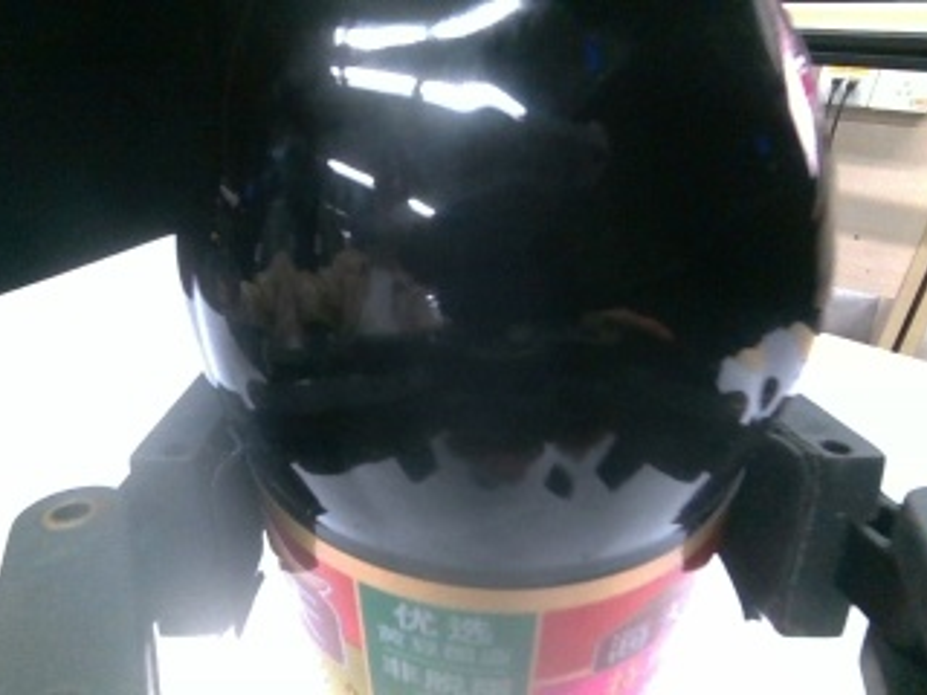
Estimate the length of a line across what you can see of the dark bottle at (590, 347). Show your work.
Physical span ≈ 5.5 cm
Opposite edges: (204, 347), (806, 347)
Apparent span = 806 - 204 = 602 px
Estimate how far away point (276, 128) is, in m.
0.048
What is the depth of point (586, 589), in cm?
6.3
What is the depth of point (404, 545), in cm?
6.0
